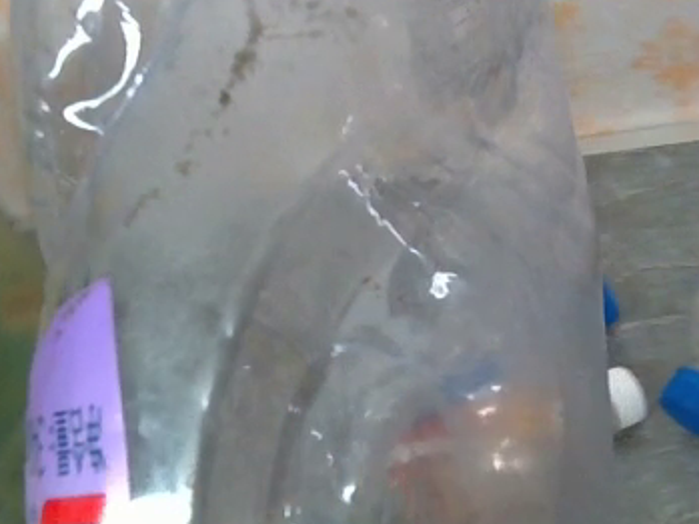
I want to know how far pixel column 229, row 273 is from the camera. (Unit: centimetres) 6.7 centimetres
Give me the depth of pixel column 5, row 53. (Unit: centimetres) 69.4 centimetres
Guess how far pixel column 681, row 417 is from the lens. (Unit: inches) 13.9 inches
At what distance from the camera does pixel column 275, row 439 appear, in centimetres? 6.1 centimetres
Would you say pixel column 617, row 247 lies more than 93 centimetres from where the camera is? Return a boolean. false
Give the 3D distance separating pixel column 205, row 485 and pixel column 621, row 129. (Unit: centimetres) 55.8 centimetres
